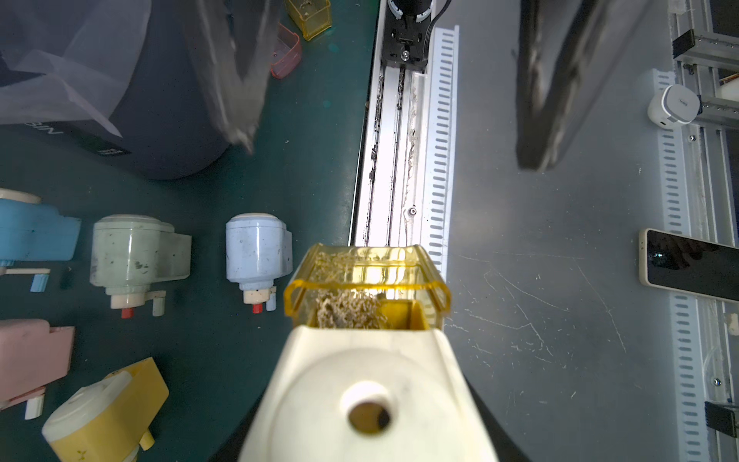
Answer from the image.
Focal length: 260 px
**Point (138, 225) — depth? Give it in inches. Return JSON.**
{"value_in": 9.8}

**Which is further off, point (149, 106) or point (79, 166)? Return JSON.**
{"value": "point (79, 166)"}

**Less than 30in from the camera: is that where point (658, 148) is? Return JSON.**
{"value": true}

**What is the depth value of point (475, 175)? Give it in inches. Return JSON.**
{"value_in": 14.6}

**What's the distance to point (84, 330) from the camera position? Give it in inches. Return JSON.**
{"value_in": 11.9}

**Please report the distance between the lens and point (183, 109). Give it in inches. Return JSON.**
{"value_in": 9.6}

